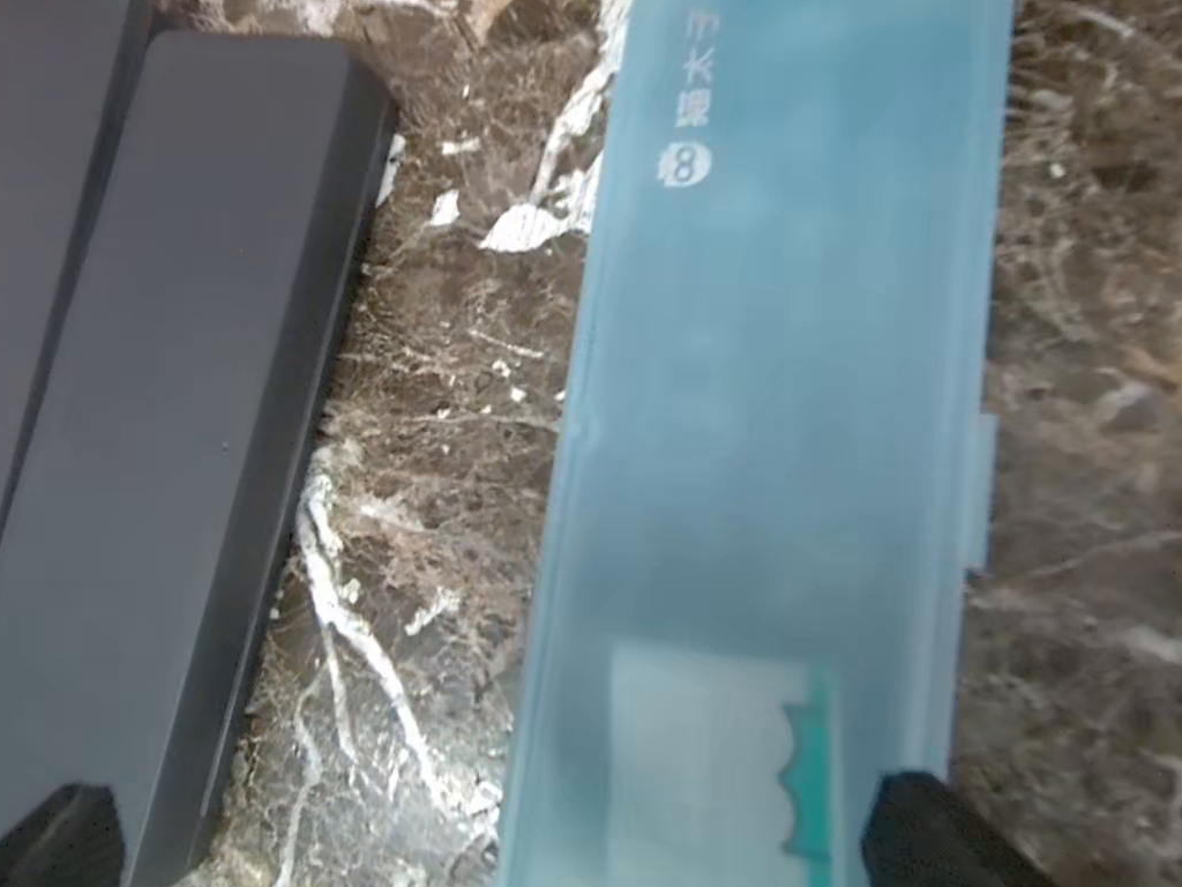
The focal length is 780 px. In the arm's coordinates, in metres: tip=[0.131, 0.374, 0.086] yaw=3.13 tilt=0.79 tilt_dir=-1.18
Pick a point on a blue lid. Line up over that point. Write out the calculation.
Blue lid: at (769, 489)
Where the gripper would land: (595, 751)
Gap right in the image ≈ 0.035 m
Gap up in the image ≈ 0.045 m
Image right, in the arm's axes = (cos(yaw), sin(yaw)) = (cos(3.13), sin(3.13)) = (-1.000, 0.012)
Image up, in the arm's axes = (-sin(yaw), cos(yaw)) = (-0.012, -1.000)
Move = gap right · image right + gap up · image up = 0.035 · (-1.000, 0.012) + 0.045 · (-0.012, -1.000) = (-0.036, -0.045) m
Target = tip + move = (0.131, 0.374) + (-0.036, -0.045) = (0.095, 0.329) m
Length of the move = √((-0.036)² + (-0.045)²) = 0.058 m
Lined up to begin with (within 0.02 m)? 0.058 ≥ 0.02, so no
